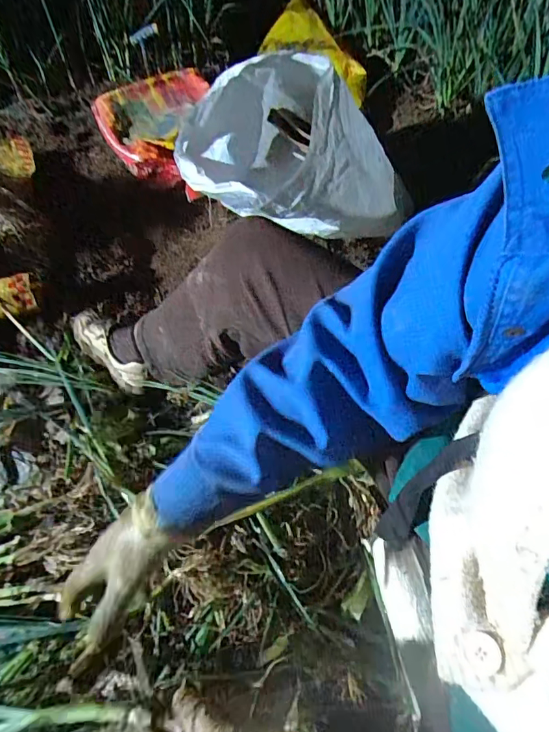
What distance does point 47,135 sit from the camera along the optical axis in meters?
1.636

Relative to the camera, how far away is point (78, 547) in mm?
640

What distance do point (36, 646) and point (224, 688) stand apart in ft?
0.788

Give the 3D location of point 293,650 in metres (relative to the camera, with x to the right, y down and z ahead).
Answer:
(0.024, 0.361, 0.597)

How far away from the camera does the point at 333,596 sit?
25.39 inches

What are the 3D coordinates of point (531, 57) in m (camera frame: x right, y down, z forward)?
(0.691, -0.831, 1.271)

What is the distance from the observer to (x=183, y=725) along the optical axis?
0.379 m

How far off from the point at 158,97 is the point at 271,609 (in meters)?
1.402

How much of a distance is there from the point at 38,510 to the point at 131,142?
98.9 centimetres

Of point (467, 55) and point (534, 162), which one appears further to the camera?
point (467, 55)

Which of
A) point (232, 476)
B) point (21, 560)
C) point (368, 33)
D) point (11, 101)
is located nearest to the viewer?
point (232, 476)

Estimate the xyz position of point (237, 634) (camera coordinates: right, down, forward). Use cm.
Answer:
(-4.7, 34.2, 59.9)

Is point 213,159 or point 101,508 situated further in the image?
point 213,159

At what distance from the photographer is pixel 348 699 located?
582 millimetres

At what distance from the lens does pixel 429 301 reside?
1.153 feet

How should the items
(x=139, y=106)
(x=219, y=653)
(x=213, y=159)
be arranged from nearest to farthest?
(x=219, y=653) → (x=213, y=159) → (x=139, y=106)

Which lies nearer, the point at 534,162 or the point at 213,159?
the point at 534,162

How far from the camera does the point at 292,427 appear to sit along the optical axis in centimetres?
41.1

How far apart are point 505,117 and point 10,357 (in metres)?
0.958

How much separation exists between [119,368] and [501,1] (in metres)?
1.484

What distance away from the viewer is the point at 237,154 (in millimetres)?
1148

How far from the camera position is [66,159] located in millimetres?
1455

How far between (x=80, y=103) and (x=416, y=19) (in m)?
1.297
